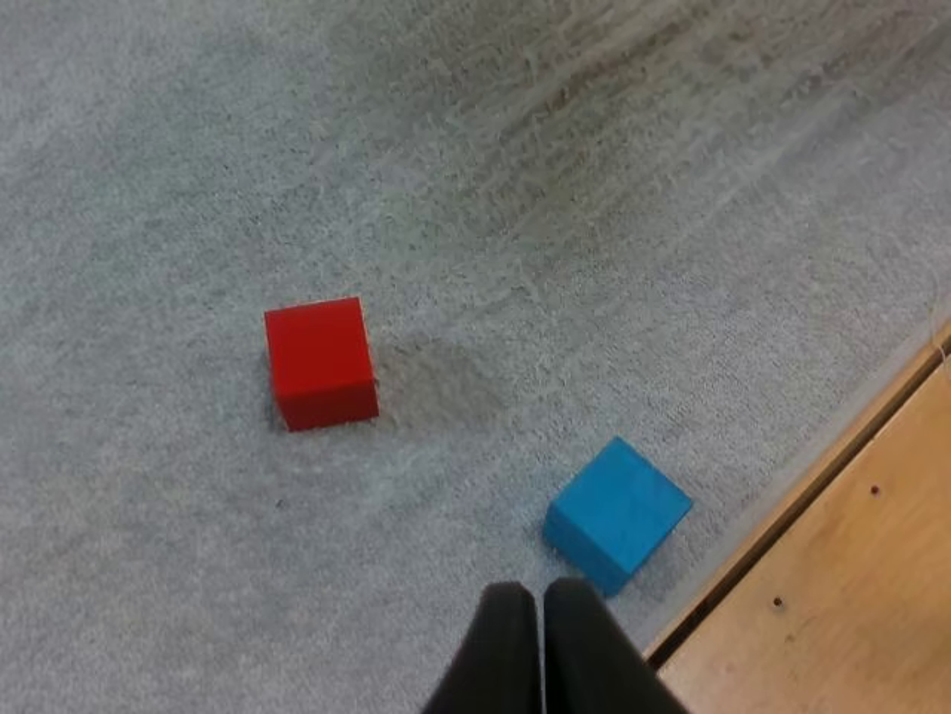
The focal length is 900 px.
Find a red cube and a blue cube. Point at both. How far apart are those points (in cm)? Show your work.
Red cube: pixel (317, 362), depth ≈ 36.3 cm
Blue cube: pixel (617, 513), depth ≈ 33.9 cm
Difference across the image ≈ 13.0 cm
Depth difference = 36.3 − 33.9 = 2.4 cm
Distance = √(difference across the image² + depth difference²) = √(13.0² + 2.4²) = 13.2 cm
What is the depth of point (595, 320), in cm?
42.2
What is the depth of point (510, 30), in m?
0.495
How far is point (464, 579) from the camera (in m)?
0.368
